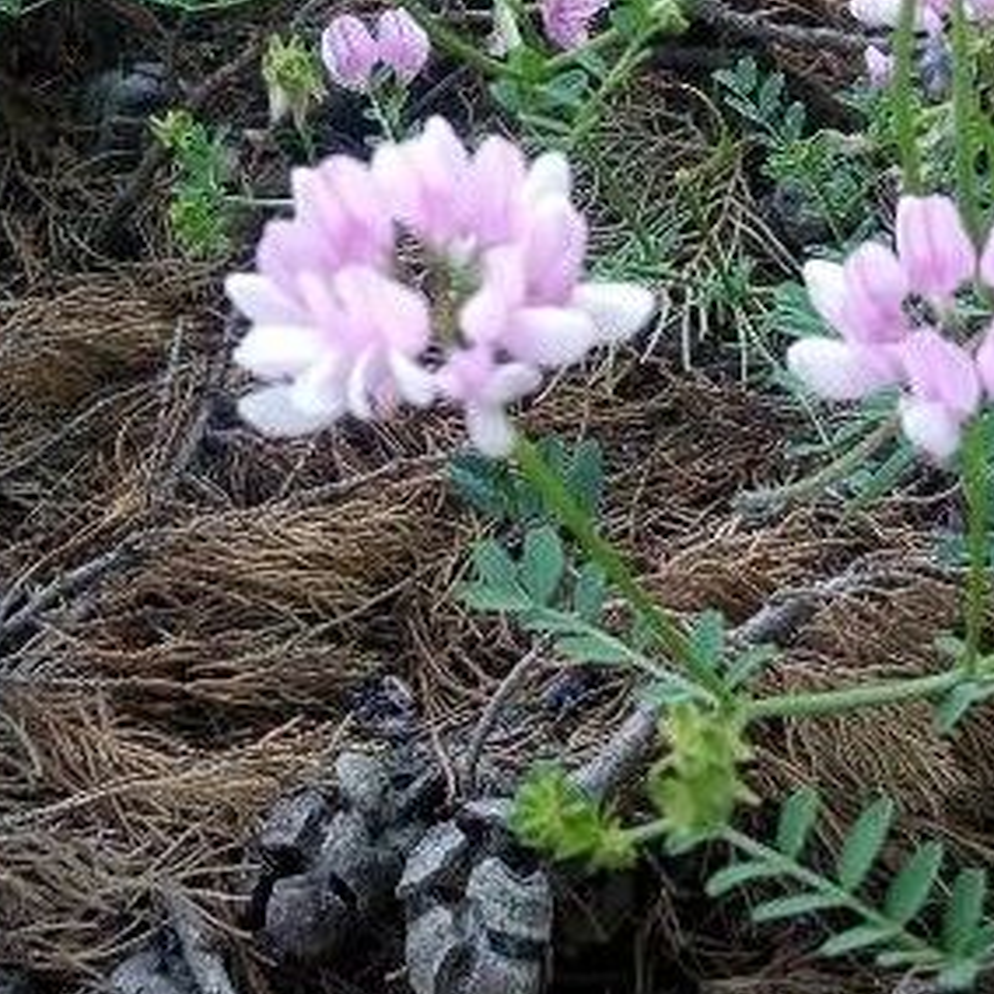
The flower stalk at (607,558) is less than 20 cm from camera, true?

No.

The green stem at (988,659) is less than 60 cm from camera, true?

Yes.

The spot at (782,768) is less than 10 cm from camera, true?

No.

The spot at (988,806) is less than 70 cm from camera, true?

Yes.

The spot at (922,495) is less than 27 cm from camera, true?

No.

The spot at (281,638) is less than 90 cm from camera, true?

Yes.

